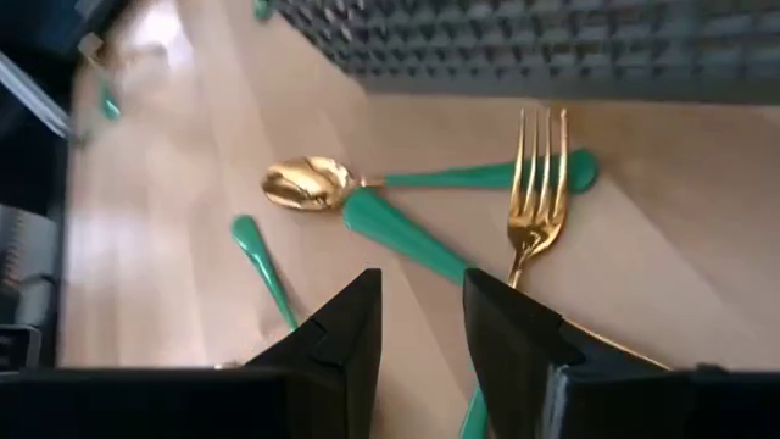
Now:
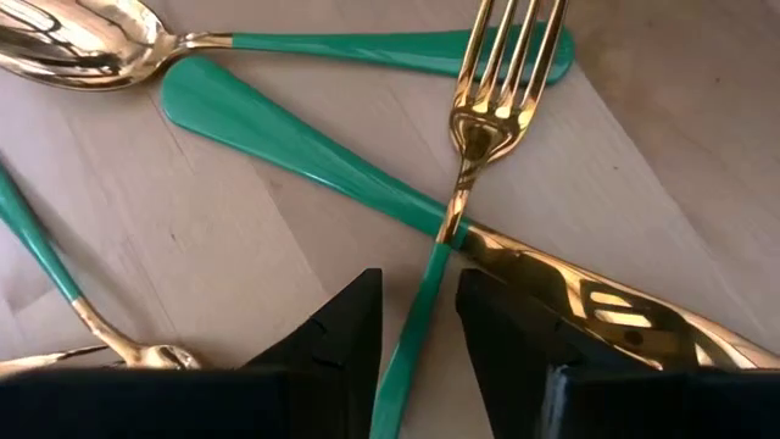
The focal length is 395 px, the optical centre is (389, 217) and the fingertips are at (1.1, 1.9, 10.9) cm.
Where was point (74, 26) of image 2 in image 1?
[310, 180]
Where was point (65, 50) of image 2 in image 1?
[305, 193]
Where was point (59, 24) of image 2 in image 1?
[303, 180]
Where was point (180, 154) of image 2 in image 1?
[356, 244]
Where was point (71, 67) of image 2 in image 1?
[306, 202]
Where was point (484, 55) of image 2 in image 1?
[526, 180]
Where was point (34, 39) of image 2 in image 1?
[294, 189]
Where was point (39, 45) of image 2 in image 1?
[295, 192]
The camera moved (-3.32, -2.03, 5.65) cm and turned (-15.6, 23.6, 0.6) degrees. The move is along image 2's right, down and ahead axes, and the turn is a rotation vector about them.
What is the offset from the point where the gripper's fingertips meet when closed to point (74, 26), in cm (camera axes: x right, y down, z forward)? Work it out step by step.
Same point in image 1: (310, 180)
Lens distortion: small, but the point shifts too little to triangulate reliably
Estimated depth ≈ 11.3 cm
Right of the camera ≈ -9.1 cm
Down from the camera ≈ -5.6 cm
Offset = (right, down, depth) - fingertips = (-9.1, -5.6, 11.3) - (1.1, 1.9, 10.9) = (-10.2, -7.5, 0.4) cm
Between the fingers? no
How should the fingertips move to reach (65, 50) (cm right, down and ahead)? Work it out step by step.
Same point in image 1: (305, 193)
Lens distortion: small, but the point shifts too little to triangulate reliably
Estimated depth ≈ 11.3 cm
Right of the camera ≈ -9.4 cm
Down from the camera ≈ -4.9 cm
Offset = (right, down, depth) - fingertips = (-9.4, -4.9, 11.3) - (1.1, 1.9, 10.9) = (-10.5, -6.8, 0.4) cm
Between the fingers? no
